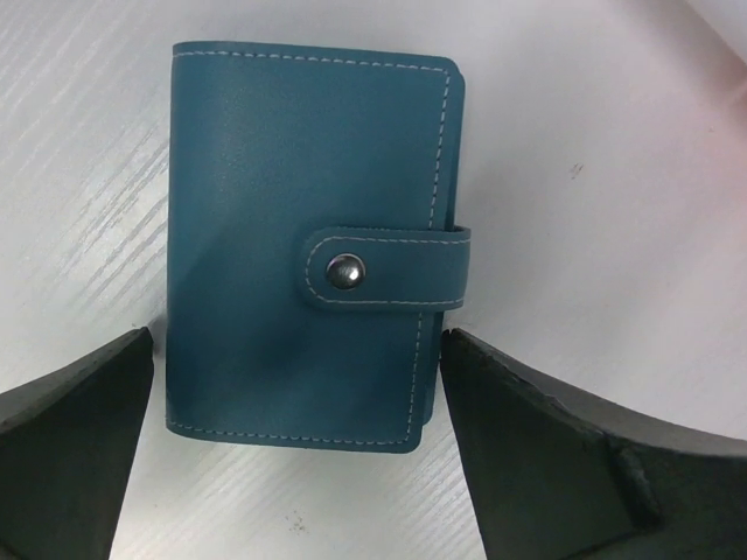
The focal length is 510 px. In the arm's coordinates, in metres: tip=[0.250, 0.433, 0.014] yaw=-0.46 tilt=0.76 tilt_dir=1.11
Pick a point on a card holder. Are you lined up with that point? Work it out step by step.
Card holder: at (321, 247)
Spot straight below the gripper: (294, 338)
Offset right in the picture ~ 0.007 m
Offset up in the picture ~ 0.028 m
Picture right, in the arm's axes = (cos(yaw), sin(yaw)) = (cos(-0.46), sin(-0.46)) = (0.896, -0.444)
Picture up, in the arm's axes = (-sin(yaw), cos(yaw)) = (0.444, 0.896)
Move = offset right * picture right + offset up * picture up = 0.007 * (0.896, -0.444) + 0.028 * (0.444, 0.896) = (0.019, 0.022) m
Target = tip + move = (0.250, 0.433) + (0.019, 0.022) = (0.269, 0.455) m
Distance to move = sqrt(0.019**2 + 0.022**2) = 0.029 m
Lined up (within 0.02 m)? 0.029 >= 0.02, so no
